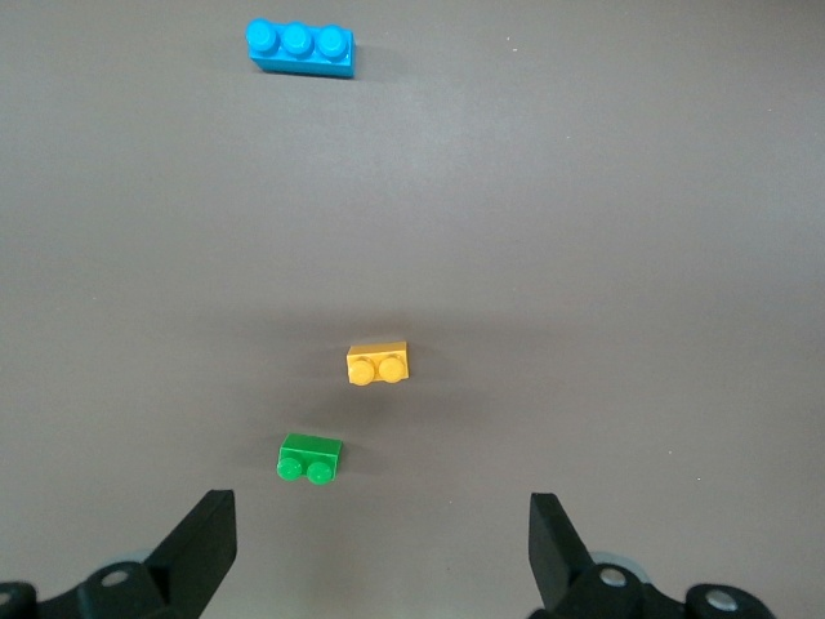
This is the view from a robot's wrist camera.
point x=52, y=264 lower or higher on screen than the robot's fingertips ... Higher
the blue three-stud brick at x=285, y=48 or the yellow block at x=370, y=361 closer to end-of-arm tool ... The yellow block
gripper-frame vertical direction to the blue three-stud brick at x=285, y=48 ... Up
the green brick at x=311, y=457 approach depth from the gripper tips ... 36 centimeters
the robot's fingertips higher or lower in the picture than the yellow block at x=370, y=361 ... Lower
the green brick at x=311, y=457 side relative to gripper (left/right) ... Left
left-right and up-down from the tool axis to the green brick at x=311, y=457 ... Left 10 centimeters, down 12 centimeters
